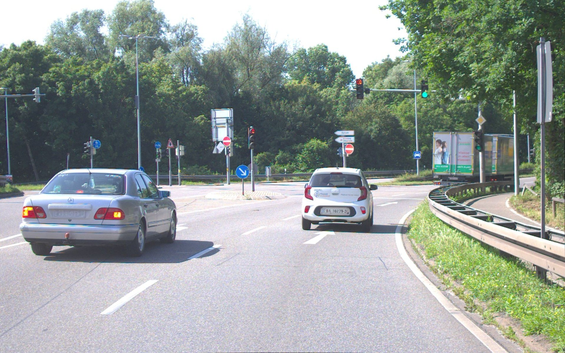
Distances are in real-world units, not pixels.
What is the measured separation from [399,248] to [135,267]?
6.41 metres

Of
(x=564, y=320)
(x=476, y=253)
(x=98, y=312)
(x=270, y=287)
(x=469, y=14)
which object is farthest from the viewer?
(x=469, y=14)

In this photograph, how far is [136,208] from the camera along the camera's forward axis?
50.4ft

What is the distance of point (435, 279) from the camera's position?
1426 centimetres

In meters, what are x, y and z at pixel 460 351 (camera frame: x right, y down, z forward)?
(1.55, 1.52, 8.65)

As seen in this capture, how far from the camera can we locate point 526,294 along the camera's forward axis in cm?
1087

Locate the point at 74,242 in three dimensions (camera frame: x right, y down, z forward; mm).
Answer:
(-3047, 1026, 14867)

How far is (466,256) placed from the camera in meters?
15.1

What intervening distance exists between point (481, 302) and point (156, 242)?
7073 mm

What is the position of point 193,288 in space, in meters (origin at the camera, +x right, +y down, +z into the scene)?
(-1.11, 1.46, 12.77)

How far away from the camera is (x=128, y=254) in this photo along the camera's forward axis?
1546cm

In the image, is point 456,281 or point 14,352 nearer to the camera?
point 14,352

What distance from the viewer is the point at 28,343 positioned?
28.4 feet

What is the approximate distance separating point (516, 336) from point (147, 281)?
5.92 metres

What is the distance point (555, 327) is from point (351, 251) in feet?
34.4

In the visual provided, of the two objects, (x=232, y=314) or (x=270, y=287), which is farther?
(x=270, y=287)

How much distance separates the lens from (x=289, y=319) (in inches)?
404

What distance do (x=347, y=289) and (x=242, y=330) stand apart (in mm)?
3386

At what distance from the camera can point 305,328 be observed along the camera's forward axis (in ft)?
31.8

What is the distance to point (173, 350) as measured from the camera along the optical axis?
842 centimetres

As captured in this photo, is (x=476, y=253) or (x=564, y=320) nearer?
(x=564, y=320)

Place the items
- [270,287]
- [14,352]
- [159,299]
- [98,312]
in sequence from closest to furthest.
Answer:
[14,352] → [98,312] → [159,299] → [270,287]

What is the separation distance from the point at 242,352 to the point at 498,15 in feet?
47.5
